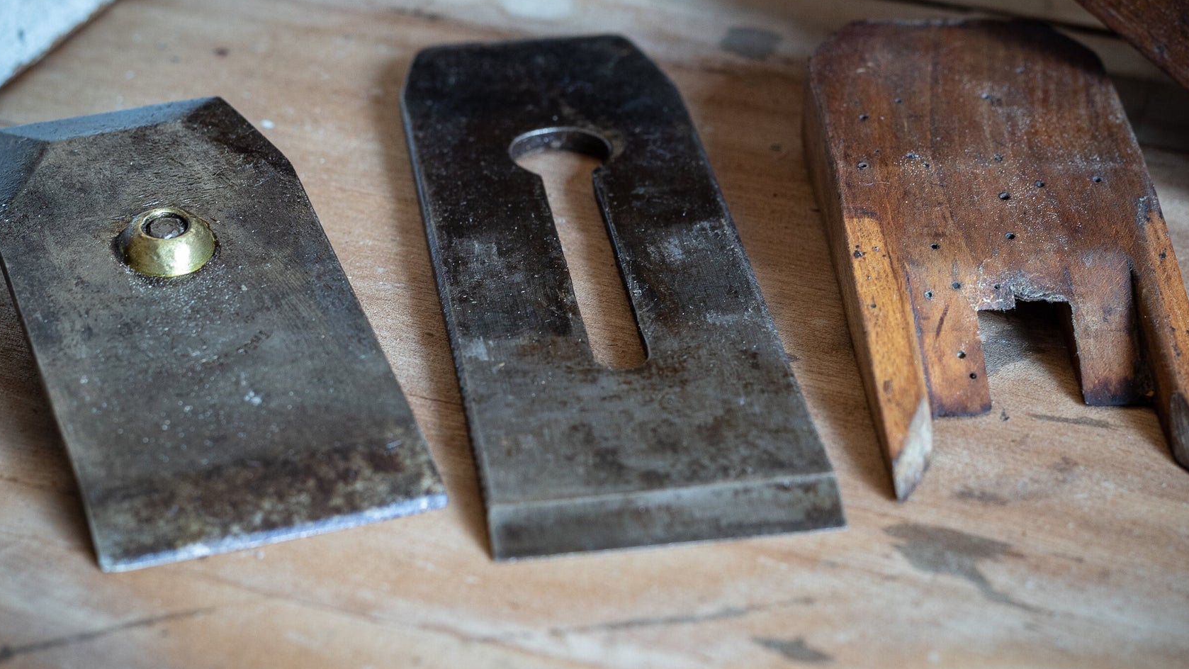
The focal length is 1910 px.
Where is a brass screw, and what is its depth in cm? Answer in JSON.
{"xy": [166, 243], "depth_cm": 32.0}
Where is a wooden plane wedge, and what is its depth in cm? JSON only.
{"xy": [998, 227], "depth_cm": 33.6}
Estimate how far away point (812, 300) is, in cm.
34.5
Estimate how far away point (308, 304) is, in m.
0.320
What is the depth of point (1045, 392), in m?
0.328
